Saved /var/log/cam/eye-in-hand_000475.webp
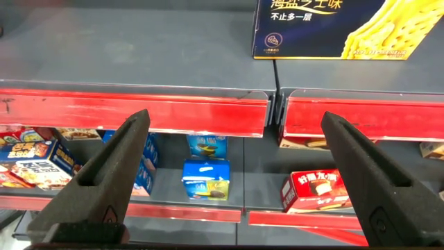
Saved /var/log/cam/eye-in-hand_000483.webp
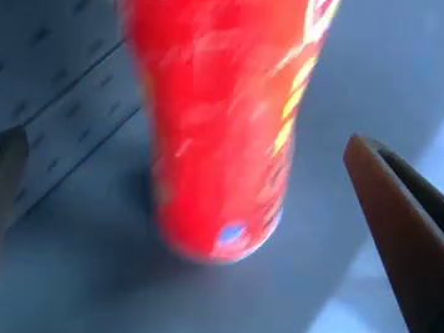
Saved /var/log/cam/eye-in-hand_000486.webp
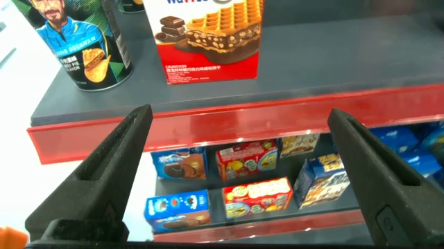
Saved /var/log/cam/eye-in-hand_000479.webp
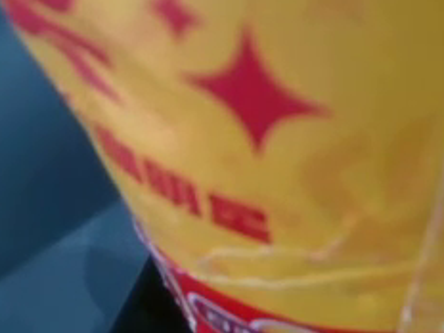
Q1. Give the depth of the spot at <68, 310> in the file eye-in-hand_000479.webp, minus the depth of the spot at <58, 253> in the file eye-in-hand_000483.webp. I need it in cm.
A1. 7.3 centimeters

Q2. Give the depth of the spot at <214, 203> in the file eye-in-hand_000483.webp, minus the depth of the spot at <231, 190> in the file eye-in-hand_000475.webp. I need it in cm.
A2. -41.4 centimeters

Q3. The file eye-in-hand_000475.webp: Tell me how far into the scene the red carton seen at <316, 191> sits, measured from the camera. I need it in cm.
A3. 46.0 centimeters

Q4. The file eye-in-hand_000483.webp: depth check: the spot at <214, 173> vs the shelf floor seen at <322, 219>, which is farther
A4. The shelf floor seen at <322, 219>

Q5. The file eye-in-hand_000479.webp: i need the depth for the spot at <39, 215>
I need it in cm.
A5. 30.0 centimeters

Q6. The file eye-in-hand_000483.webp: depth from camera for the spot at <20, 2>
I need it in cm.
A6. 14.5 centimeters

